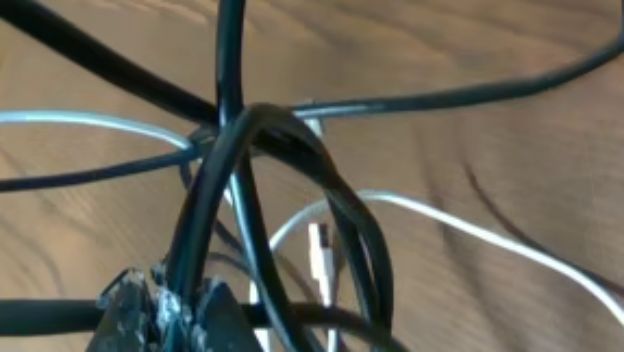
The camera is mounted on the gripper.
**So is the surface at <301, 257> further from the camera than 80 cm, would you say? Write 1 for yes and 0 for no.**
0

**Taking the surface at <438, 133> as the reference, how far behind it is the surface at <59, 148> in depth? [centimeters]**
roughly 29.8 cm

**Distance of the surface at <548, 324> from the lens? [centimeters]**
roughly 28.7 cm

